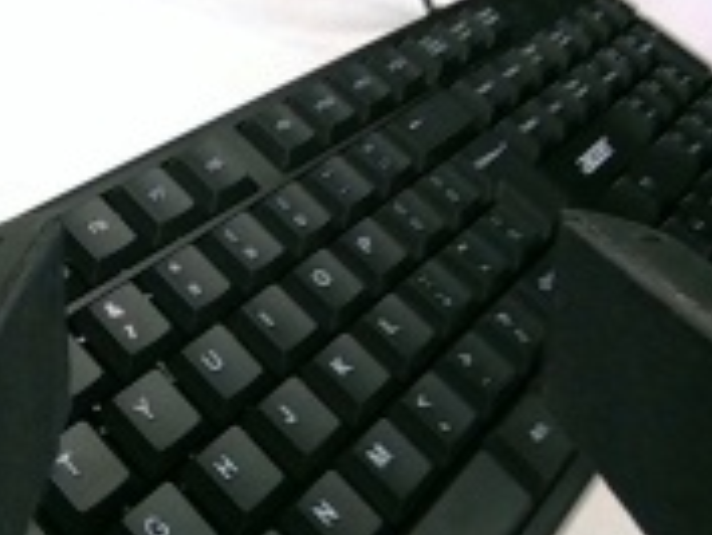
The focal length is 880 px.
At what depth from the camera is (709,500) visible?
0.08 meters

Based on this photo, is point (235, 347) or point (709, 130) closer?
point (235, 347)

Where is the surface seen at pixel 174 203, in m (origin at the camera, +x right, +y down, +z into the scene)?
(-0.043, -0.015, 0.202)

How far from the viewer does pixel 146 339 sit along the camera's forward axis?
17.7 cm

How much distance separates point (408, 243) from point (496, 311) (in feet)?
0.09

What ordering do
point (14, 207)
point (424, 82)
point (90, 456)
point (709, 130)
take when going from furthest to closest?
1. point (709, 130)
2. point (424, 82)
3. point (14, 207)
4. point (90, 456)

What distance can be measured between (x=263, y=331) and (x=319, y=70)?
4.06 inches

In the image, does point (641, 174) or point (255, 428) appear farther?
point (641, 174)

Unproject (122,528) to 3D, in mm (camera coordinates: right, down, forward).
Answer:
(-42, 46, 153)

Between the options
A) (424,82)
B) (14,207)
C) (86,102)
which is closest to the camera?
(14,207)

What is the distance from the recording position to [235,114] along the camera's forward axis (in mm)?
236

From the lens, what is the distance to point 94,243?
0.609 feet

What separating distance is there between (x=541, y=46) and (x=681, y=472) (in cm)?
25.4

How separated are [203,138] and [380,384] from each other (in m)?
0.08

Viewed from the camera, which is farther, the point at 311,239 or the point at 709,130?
the point at 709,130

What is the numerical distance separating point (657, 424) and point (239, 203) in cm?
14.5

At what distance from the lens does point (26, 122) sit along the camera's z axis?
9.04 inches

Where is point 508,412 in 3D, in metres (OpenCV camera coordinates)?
(0.035, 0.033, 0.212)

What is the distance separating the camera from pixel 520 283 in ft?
0.78

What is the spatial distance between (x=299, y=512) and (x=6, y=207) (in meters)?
0.11

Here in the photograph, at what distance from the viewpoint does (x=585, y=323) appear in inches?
3.93

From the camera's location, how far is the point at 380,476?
0.599ft

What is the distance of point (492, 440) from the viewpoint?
0.660 ft
